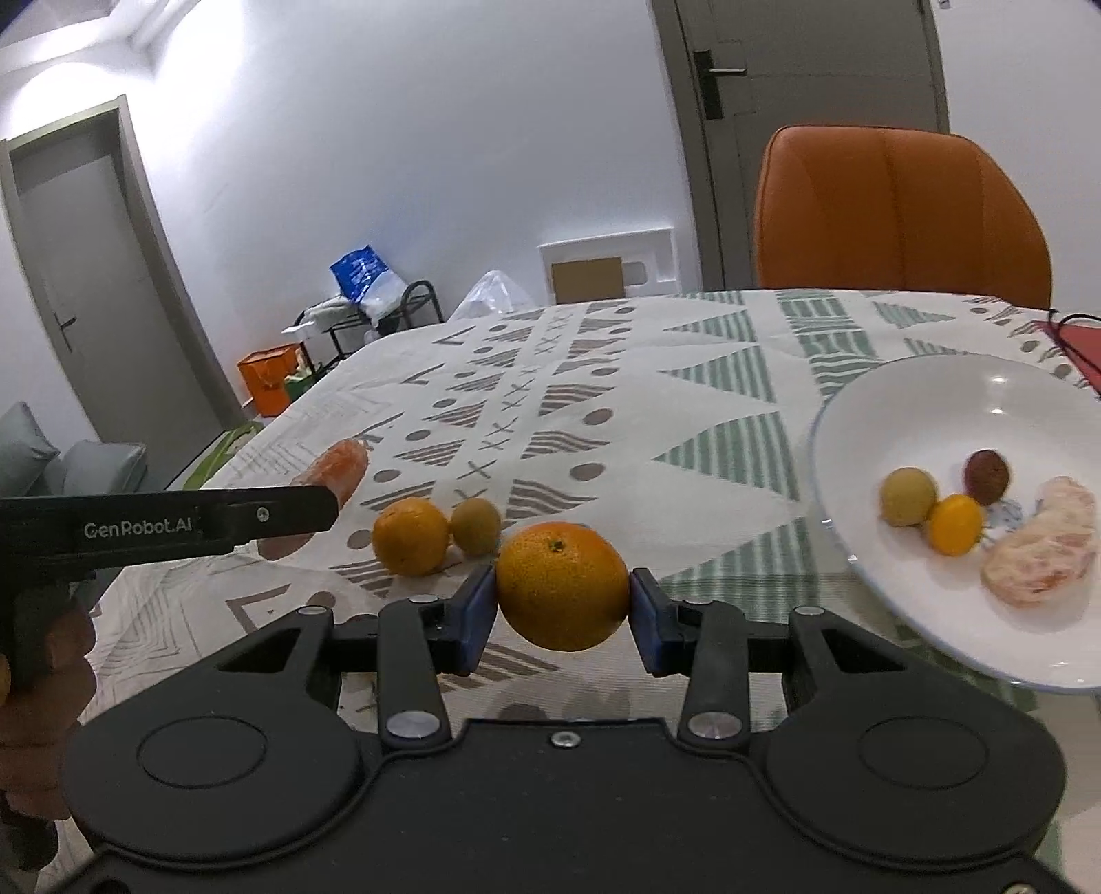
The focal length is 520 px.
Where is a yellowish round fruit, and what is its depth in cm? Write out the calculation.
Location: (475, 520)
Opposite edges: (475, 497), (475, 556)
Size in pixels = 556 - 497 = 59 px
Physical size ≈ 2.9 cm
Distance = focal length * physical size / size in pixels = 520 * 2.9 / 59 = 25.6 cm
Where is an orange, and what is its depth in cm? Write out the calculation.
Location: (563, 597)
Opposite edges: (497, 586), (627, 586)
Size in pixels = 627 - 497 = 130 px
Physical size ≈ 3.3 cm
Distance = focal length * physical size / size in pixels = 520 * 3.3 / 130 = 13.2 cm
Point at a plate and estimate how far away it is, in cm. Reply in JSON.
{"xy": [927, 414], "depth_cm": 21.9}
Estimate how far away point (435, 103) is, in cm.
144.1
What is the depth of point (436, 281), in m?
1.867
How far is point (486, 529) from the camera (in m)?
0.241
